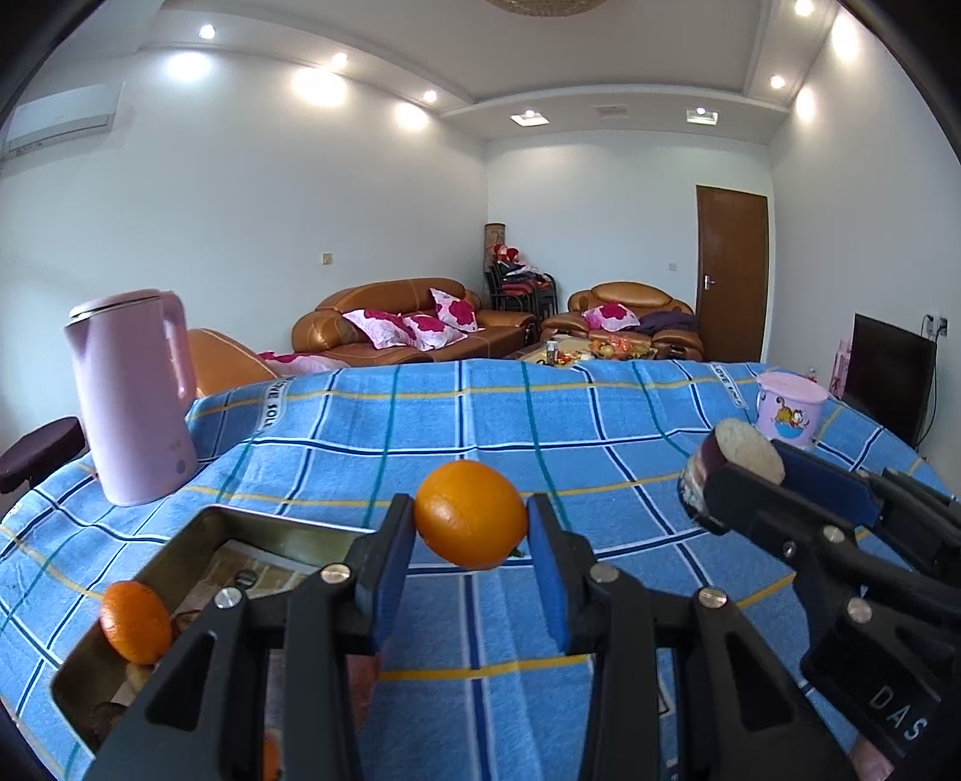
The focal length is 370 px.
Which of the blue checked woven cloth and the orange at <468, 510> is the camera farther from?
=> blue checked woven cloth
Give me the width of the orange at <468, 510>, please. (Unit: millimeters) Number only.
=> 36
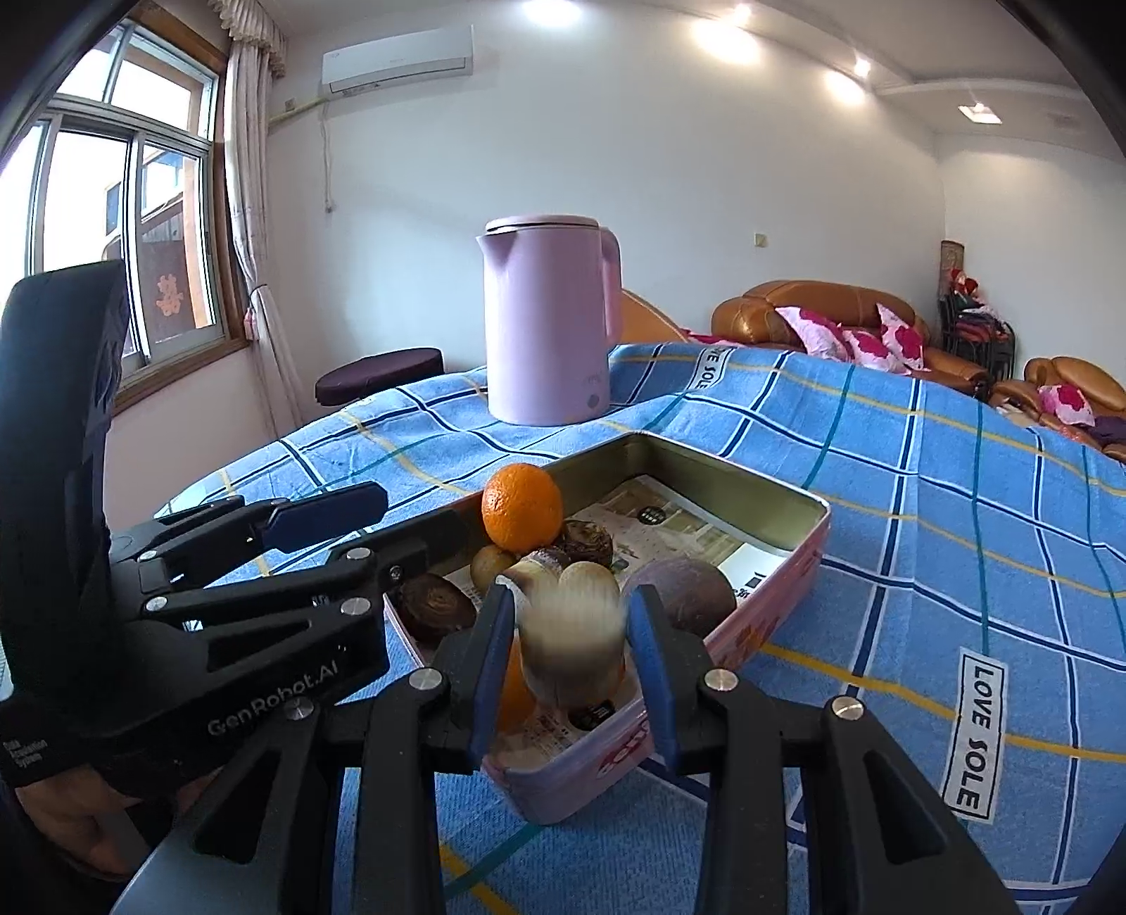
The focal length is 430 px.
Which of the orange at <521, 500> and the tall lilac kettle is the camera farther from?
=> tall lilac kettle
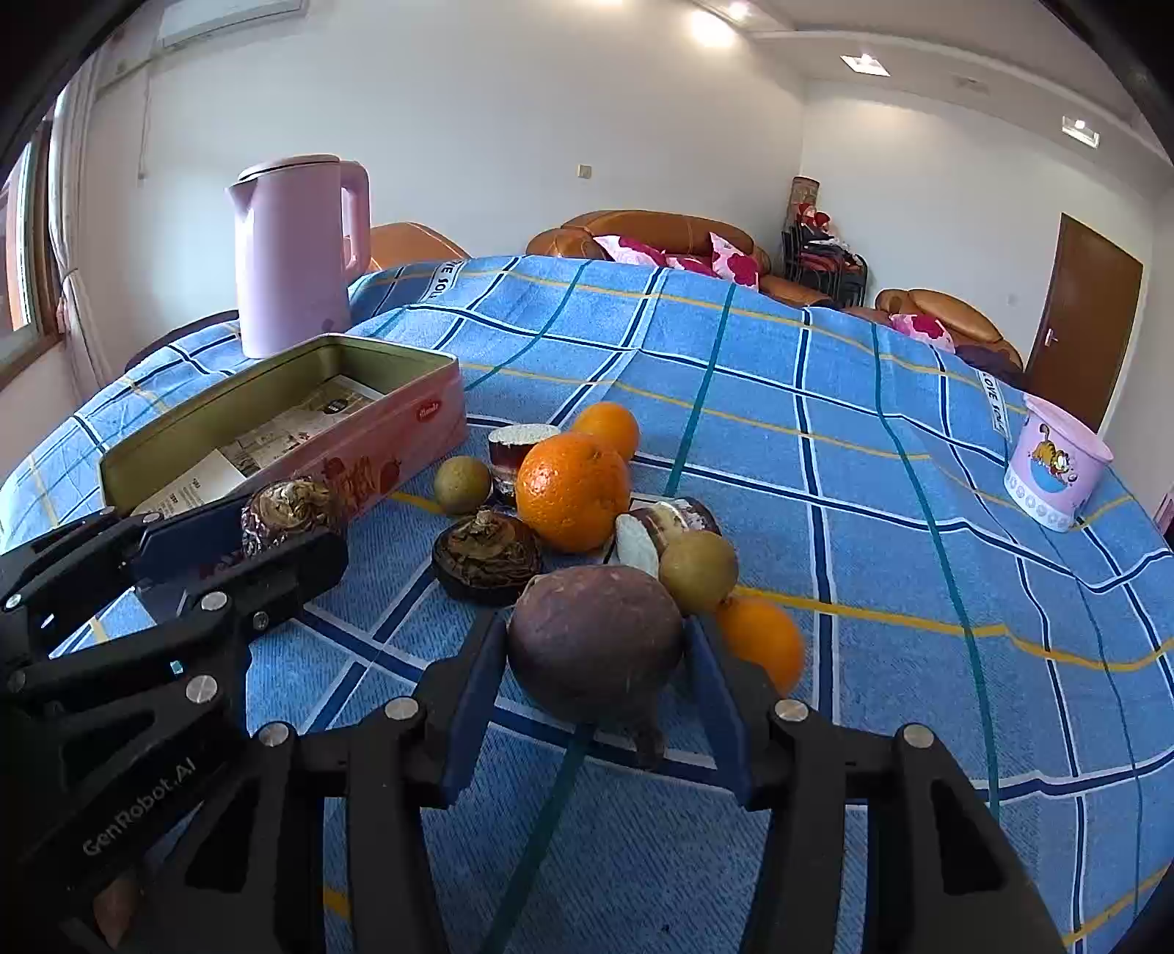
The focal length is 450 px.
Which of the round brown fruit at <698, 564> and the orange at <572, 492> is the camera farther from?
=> orange
